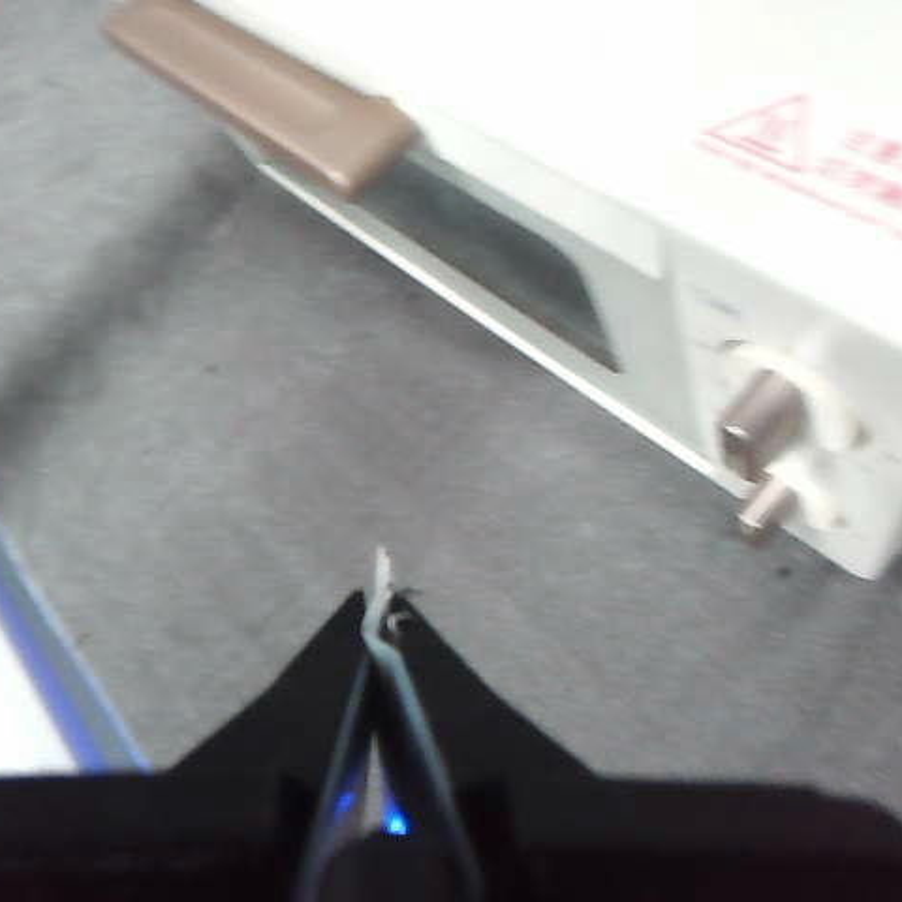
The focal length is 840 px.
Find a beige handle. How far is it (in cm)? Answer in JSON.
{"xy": [337, 132], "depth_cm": 22.7}
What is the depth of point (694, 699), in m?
0.32
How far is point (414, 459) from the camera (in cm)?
40.2
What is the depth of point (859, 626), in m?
0.31
